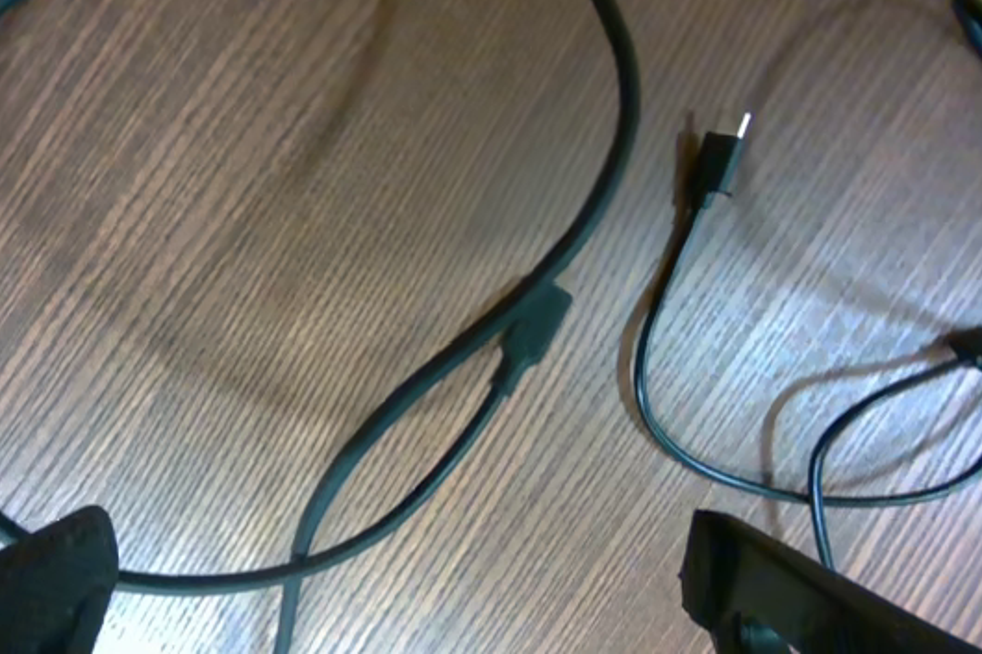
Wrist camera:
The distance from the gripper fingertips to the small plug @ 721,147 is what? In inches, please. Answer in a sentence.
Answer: The gap from the gripper tips to the small plug @ 721,147 is around 5.6 inches.
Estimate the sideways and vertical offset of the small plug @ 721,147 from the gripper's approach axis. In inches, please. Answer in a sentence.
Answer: Aligning the claw with the small plug @ 721,147 in the end effector's frame takes 3.5 inches right and 1.8 inches up.
